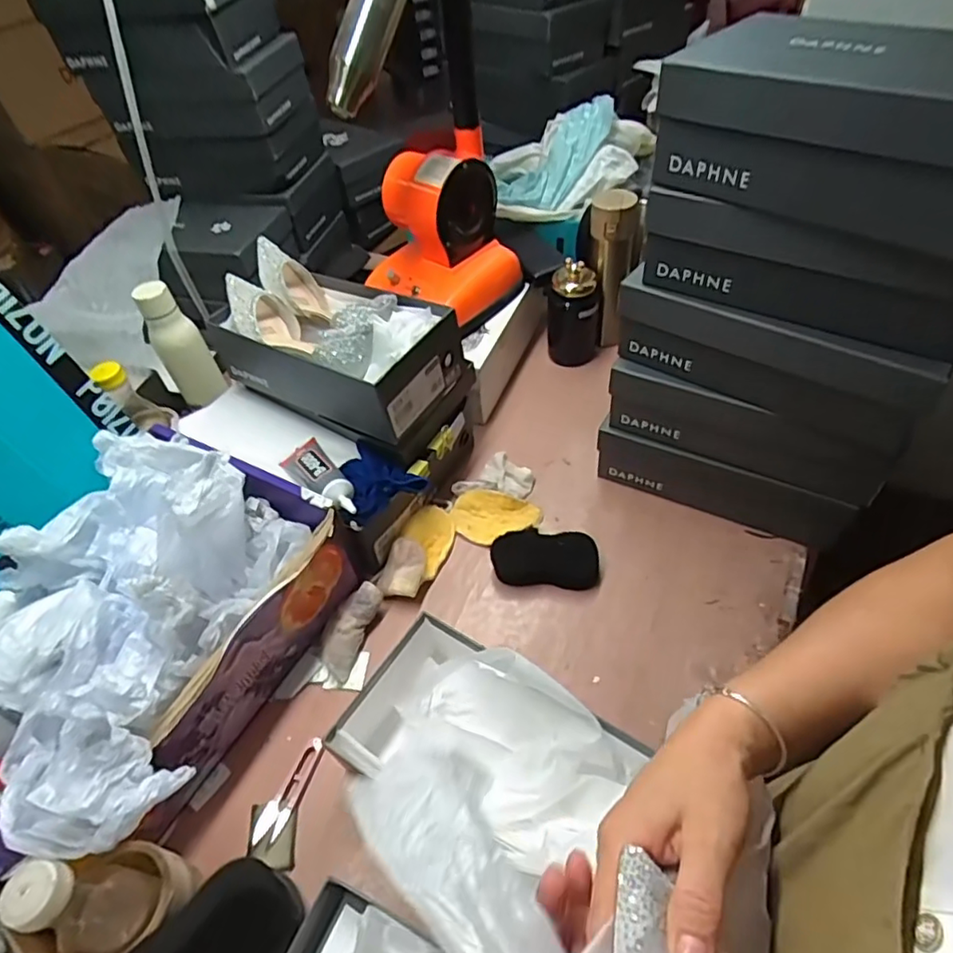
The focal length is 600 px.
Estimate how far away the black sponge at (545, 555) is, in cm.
74.3
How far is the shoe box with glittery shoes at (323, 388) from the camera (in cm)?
77.3
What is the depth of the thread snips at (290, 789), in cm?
60.3
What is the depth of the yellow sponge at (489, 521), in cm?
78.9
